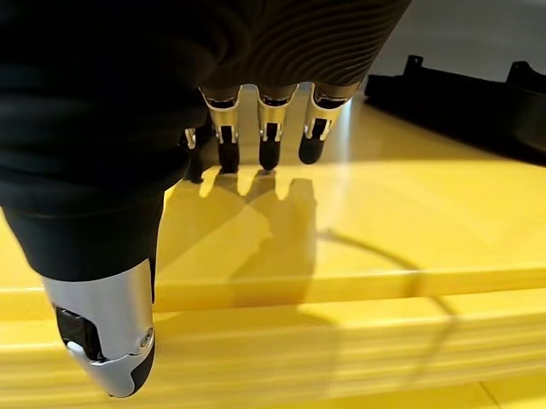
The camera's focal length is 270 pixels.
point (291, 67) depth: 0.084 m.
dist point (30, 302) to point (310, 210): 0.134 m.
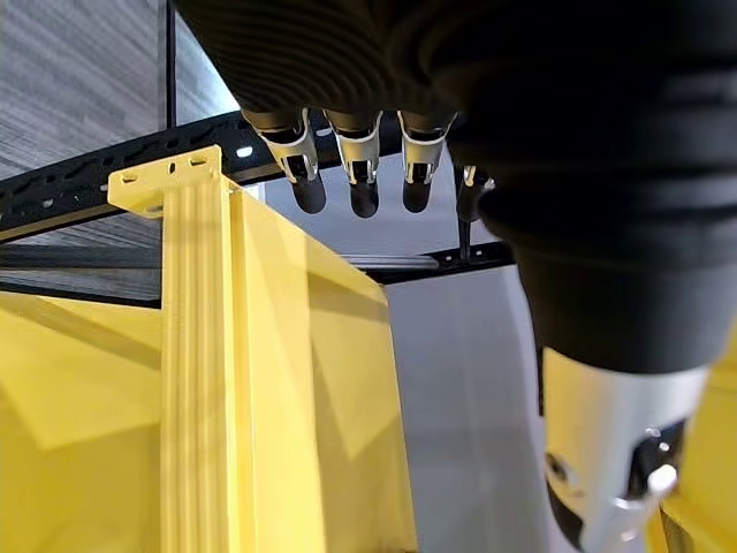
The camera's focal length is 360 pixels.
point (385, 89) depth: 0.077 m.
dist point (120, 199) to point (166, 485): 0.189 m.
